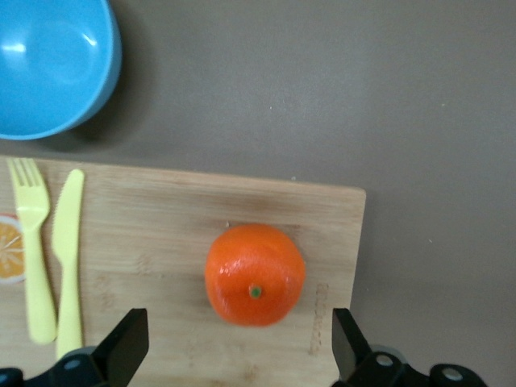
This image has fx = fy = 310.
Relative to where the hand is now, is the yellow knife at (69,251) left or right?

Left.

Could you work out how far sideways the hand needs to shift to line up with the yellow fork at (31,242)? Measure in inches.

Left by 7.0 in.

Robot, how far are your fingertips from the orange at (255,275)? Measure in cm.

About 4.7 cm.

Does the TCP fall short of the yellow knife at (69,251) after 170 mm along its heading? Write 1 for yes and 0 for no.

0

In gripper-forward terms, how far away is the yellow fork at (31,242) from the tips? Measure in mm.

About 91 mm.

